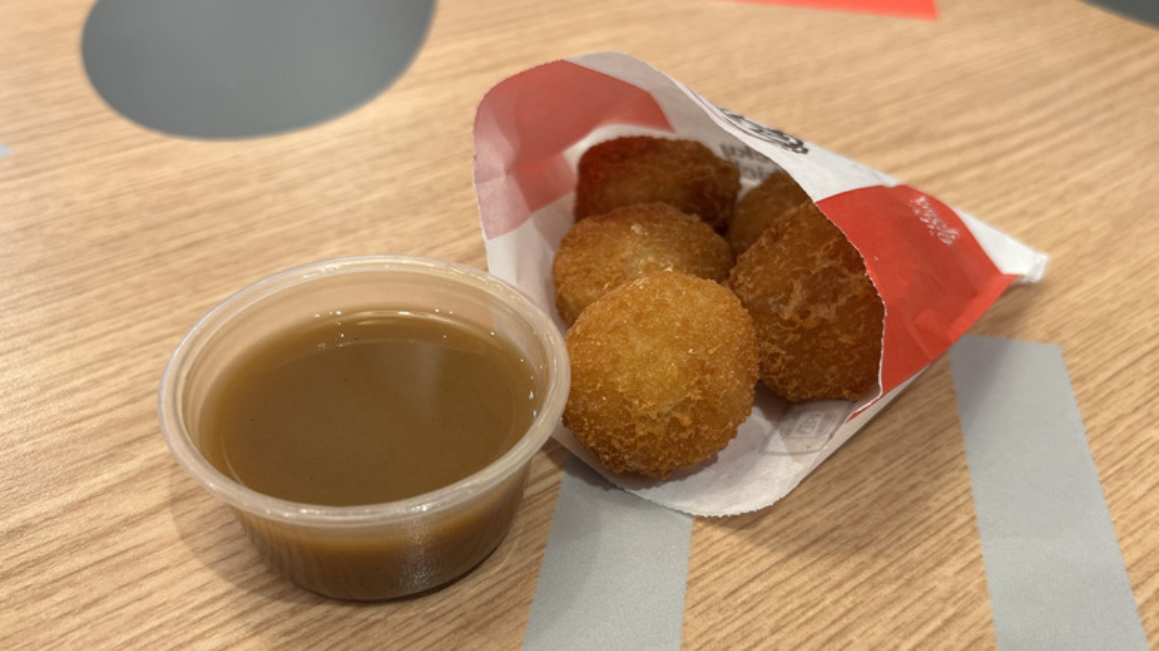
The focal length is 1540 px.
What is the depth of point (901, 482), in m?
0.30
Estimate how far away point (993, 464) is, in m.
0.30
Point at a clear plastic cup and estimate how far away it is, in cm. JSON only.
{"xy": [388, 526], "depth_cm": 25.7}
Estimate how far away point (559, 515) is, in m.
0.29
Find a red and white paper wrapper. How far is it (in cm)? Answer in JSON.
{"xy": [853, 195], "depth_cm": 29.9}
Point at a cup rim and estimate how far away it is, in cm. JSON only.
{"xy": [366, 510], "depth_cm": 25.3}
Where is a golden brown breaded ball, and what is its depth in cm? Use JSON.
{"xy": [660, 373], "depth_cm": 28.6}
